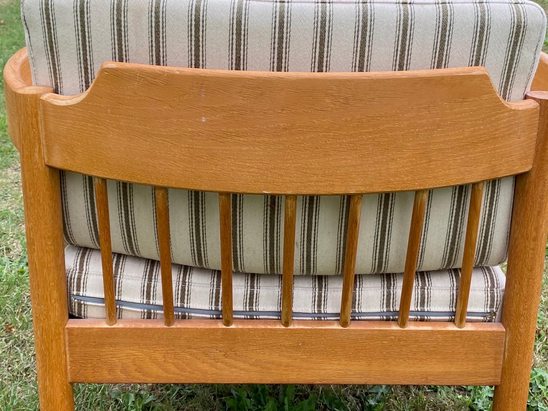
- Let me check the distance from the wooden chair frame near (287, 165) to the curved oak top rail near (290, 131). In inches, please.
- 1.7 inches.
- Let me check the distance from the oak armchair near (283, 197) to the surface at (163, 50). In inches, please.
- 9.6 inches.
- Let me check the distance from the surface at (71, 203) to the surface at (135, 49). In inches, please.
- 9.8 inches.
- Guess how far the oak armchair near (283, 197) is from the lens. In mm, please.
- 1106 millimetres.
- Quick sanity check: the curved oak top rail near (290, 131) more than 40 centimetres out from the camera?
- Yes.
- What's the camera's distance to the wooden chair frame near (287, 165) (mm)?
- 1023 millimetres.
